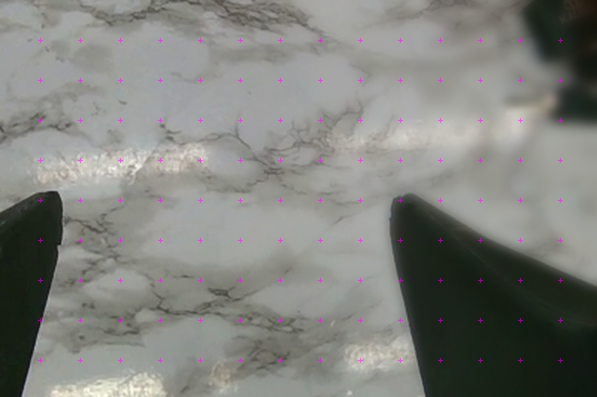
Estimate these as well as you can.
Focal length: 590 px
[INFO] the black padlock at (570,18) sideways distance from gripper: 247mm to the right
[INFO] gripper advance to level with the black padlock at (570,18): 262mm
